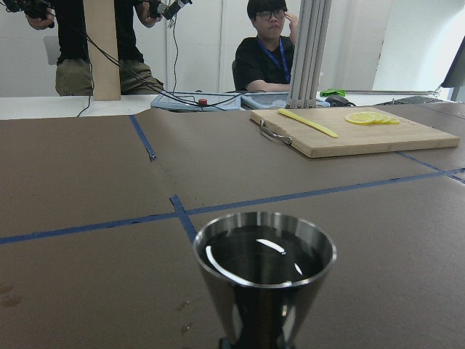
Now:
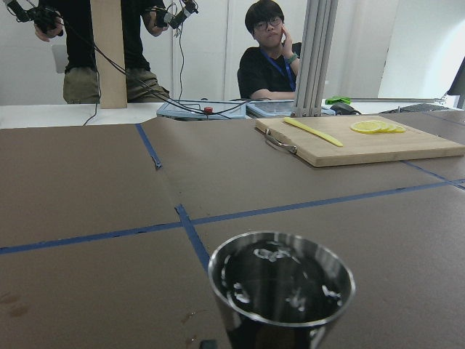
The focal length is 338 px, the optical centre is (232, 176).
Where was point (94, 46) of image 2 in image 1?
[87, 38]
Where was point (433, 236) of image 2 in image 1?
[426, 225]
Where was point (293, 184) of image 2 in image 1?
[288, 174]
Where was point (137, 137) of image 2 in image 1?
[131, 128]
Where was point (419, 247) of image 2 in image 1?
[413, 236]
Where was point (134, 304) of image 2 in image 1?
[129, 293]
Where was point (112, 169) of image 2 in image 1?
[106, 160]
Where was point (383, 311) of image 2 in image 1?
[377, 298]
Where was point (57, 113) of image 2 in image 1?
[50, 105]
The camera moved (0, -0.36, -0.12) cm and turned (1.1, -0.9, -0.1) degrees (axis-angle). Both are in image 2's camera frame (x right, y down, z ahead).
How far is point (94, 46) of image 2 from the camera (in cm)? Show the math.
Same point in image 1: (87, 38)
Lens distortion: small
With the camera's turn undone = (87, 38) rotated by (-1.1, 0.9, 0.1) degrees = (95, 46)
Parallax in x = 95 - 94 = 1 px, too small to triangulate
Depth ≈ 114.5 cm
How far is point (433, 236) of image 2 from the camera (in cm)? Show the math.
Same point in image 1: (426, 225)
Lens distortion: small
With the camera's turn undone = (426, 225) rotated by (-1.1, 0.9, 0.1) degrees = (434, 232)
Parallax in y = 232 - 236 = -4 px, too small to triangulate
Depth ≈ 36.1 cm
